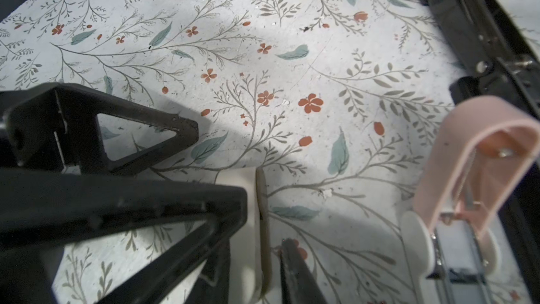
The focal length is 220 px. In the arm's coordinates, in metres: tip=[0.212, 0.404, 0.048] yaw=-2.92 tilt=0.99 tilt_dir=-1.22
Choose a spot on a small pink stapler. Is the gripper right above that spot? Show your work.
Small pink stapler: pixel (491, 140)
Spot straight below the gripper: (255, 251)
Error right in the picture ≈ 0.089 m
Error up in the picture ≈ 0.029 m
Picture right, in the arm's axes = (cos(yaw), sin(yaw)) = (cos(-2.92), sin(-2.92)) = (-0.976, -0.220)
Picture up, in the arm's axes = (-sin(yaw), cos(yaw)) = (0.220, -0.976)
Move = error right · picture right + error up · picture up = 0.089 · (-0.976, -0.220) + 0.029 · (0.220, -0.976) = (-0.080, -0.048) m
Target = tip + move = (0.212, 0.404) + (-0.080, -0.048) = (0.132, 0.356) m
Length of the move = √((-0.080)² + (-0.048)²) = 0.093 m
Lined up (within 0.02 m)? 0.093 ≥ 0.02, so no
